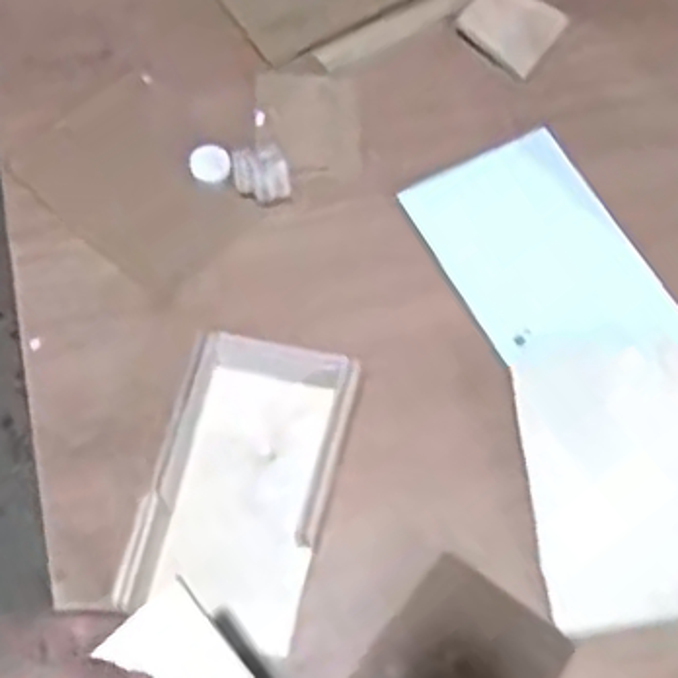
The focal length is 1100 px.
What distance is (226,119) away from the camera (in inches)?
30.53

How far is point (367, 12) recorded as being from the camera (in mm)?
819

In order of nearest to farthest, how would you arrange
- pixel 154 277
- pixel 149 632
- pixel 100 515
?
1. pixel 149 632
2. pixel 100 515
3. pixel 154 277

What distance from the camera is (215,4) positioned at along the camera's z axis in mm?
817

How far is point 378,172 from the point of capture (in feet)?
2.51

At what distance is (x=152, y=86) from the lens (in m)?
0.78

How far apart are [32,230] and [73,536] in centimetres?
21.4

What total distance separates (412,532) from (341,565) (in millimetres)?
46

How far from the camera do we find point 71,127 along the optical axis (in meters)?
0.77

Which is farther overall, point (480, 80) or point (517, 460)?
point (480, 80)

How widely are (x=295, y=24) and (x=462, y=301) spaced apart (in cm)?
25.6

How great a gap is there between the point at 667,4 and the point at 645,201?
199mm

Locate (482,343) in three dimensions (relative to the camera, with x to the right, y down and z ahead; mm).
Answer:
(91, 3, 695)

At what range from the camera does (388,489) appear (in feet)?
2.17

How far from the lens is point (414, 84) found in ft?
2.61

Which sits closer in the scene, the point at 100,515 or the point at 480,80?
the point at 100,515

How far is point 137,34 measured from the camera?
800mm

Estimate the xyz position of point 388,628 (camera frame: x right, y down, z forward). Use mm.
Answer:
(29, 166, 628)

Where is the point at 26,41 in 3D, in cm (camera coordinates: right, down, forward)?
(-22.3, -21.2, 78.7)

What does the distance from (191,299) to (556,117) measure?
298 mm

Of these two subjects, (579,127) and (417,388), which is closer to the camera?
(417,388)

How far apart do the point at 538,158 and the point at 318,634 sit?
348mm

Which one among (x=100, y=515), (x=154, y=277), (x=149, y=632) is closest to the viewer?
(x=149, y=632)
